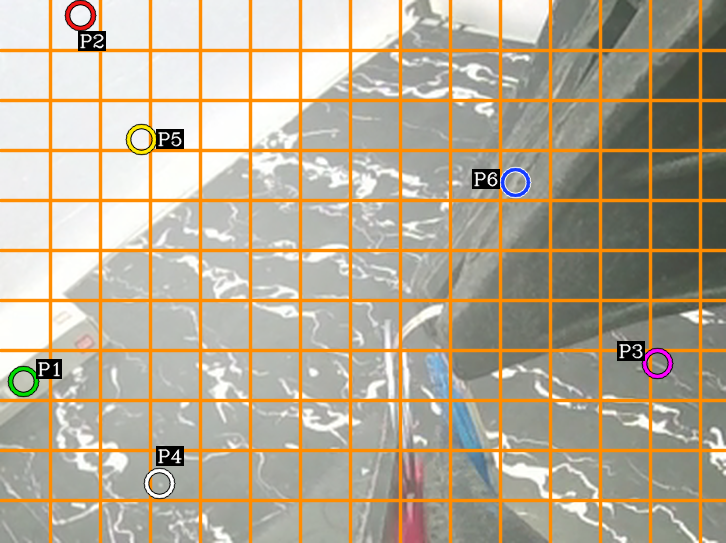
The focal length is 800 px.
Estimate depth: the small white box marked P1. 574 millimetres
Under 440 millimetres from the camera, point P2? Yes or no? no
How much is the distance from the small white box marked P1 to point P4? 148 millimetres
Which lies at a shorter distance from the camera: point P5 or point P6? point P6
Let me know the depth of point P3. 455 millimetres
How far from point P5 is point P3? 482 millimetres
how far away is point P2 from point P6 623 millimetres
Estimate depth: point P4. 494 millimetres
